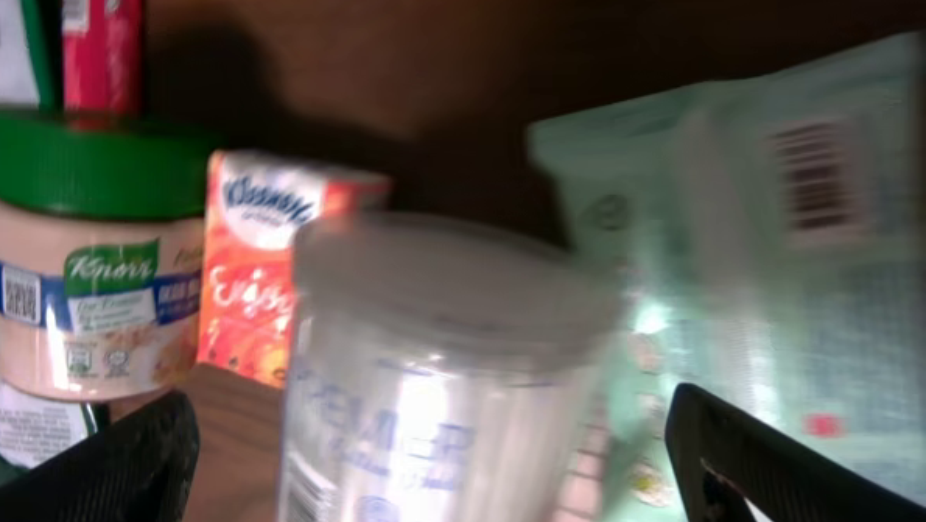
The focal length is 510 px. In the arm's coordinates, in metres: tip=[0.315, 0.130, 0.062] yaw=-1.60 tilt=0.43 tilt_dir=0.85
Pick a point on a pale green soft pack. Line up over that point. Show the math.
Pale green soft pack: pixel (741, 201)
Spot straight below the gripper: (422, 433)
Gap right in the picture ≈ 0.059 m
Gap up in the picture ≈ 0.042 m
Picture right, in the arm's axes = (cos(yaw), sin(yaw)) = (cos(-1.60), sin(-1.60)) = (-0.029, -1.000)
Picture up, in the arm's axes = (-sin(yaw), cos(yaw)) = (1.000, -0.029)
Move = gap right × picture right + gap up × picture up = 0.059 × (-0.029, -1.000) + 0.042 × (1.000, -0.029) = (0.040, -0.060) m
Goal = tip + move = (0.315, 0.130) + (0.040, -0.060) = (0.355, 0.070) m
Distance to move = √(0.040² + (-0.060)²) = 0.072 m
Lined up to begin with (within 0.02 m)? 0.072 ≥ 0.02, so no
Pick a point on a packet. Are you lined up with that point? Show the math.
Packet: pixel (270, 193)
Spot straight below the gripper: (422, 433)
Gap right in the picture ≈ -0.064 m
Gap up in the picture ≈ 0.041 m
Picture right, in the arm's axes = (cos(yaw), sin(yaw)) = (cos(-1.60), sin(-1.60)) = (-0.029, -1.000)
Picture up, in the arm's axes = (-sin(yaw), cos(yaw)) = (1.000, -0.029)
Move = gap right × picture right + gap up × picture up = -0.064 × (-0.029, -1.000) + 0.041 × (1.000, -0.029) = (0.043, 0.063) m
Goal = tip + move = (0.315, 0.130) + (0.043, 0.063) = (0.358, 0.193) m
Distance to move = √(0.043² + 0.063²) = 0.076 m
Lined up (within 0.02 m)? 0.076 ≥ 0.02, so no
